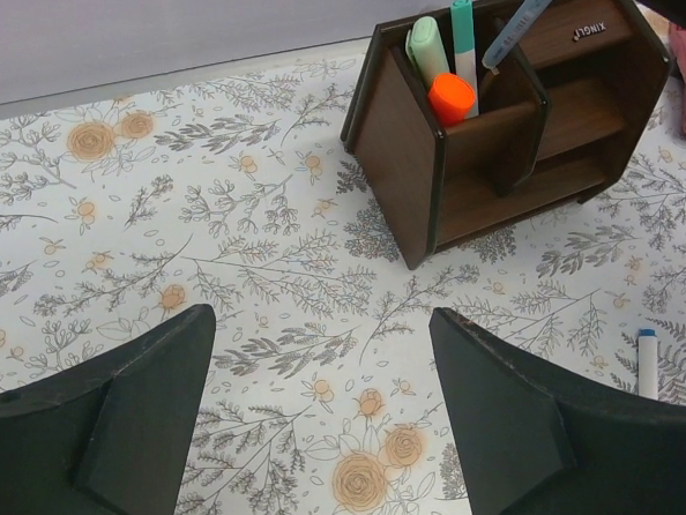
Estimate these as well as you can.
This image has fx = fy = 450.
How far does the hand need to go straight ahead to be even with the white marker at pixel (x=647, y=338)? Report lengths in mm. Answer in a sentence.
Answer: That'd be 108 mm.
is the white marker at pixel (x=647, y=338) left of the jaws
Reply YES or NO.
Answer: NO
